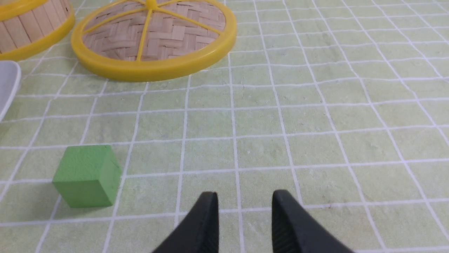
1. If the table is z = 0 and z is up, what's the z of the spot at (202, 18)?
It's 0.024 meters up.
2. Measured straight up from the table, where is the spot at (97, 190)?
It's 0.021 meters up.
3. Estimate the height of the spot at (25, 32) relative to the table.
Its height is 0.030 meters.
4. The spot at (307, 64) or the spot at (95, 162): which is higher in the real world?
It's the spot at (95, 162).
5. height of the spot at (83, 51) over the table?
Its height is 0.016 meters.
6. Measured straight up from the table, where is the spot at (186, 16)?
Its height is 0.028 meters.
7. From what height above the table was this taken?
The camera is at 0.216 meters.
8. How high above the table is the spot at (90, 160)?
Its height is 0.035 meters.
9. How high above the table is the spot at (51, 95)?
It's 0.000 meters up.
